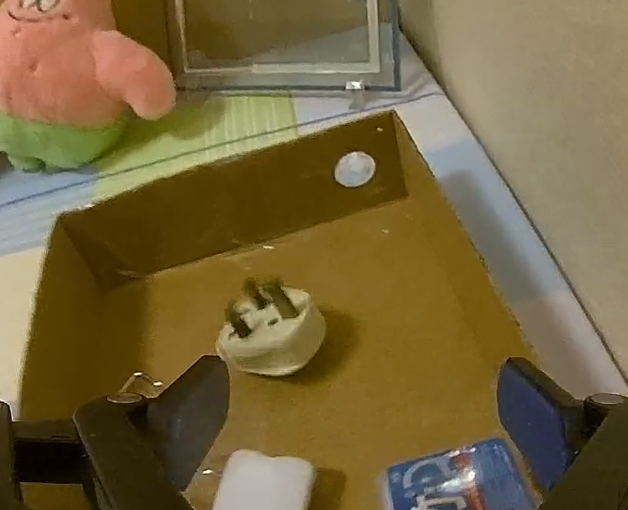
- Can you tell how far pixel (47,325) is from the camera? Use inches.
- 12.0 in.
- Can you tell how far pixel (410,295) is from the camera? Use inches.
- 13.2 in.
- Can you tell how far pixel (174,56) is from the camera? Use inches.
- 21.3 in.
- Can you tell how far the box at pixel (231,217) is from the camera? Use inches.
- 14.9 in.
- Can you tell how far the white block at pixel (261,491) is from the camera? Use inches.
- 9.9 in.
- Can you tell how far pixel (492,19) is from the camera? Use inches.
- 13.3 in.
